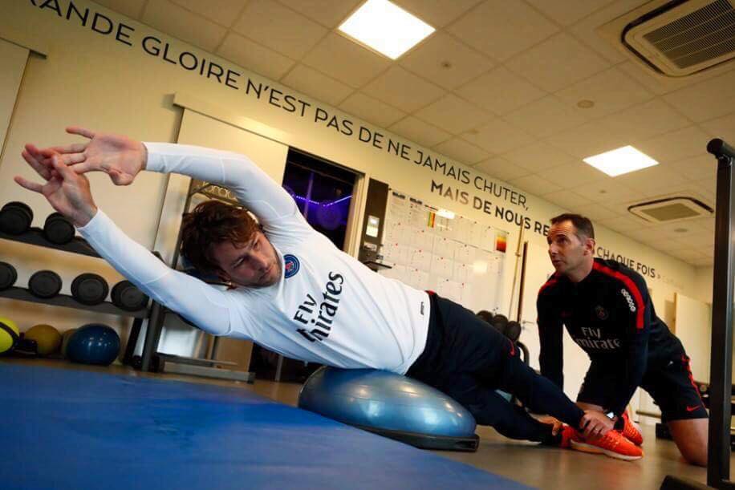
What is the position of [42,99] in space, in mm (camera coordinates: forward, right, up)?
(3453, -2297, 1028)

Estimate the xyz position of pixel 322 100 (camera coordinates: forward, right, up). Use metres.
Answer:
(4.76, -0.43, 1.41)

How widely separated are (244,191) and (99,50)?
3.00 metres

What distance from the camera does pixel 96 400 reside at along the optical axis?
141cm

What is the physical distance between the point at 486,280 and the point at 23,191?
457 centimetres

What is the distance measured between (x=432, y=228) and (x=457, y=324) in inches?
135

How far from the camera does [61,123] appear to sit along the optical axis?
3.49 meters

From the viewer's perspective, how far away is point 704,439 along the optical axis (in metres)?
2.35

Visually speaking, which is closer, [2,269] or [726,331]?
[726,331]

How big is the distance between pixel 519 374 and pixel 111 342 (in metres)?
2.51

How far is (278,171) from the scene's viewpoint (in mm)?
4328

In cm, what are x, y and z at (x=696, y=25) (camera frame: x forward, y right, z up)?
(312, 210, 140)

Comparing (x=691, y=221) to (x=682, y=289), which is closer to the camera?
(x=691, y=221)

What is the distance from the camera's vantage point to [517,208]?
6250 millimetres

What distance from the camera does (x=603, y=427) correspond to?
2.13 metres

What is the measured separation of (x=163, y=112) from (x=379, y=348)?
3036 mm

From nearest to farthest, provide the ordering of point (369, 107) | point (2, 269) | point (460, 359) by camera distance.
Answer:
point (460, 359) < point (2, 269) < point (369, 107)

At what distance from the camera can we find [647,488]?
1.60 meters

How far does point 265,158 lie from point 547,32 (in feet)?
7.96

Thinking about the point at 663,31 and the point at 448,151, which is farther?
the point at 448,151

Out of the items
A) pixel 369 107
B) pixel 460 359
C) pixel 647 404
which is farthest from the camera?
pixel 647 404

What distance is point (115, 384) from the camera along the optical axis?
1.85m

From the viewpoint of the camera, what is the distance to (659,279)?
776 cm
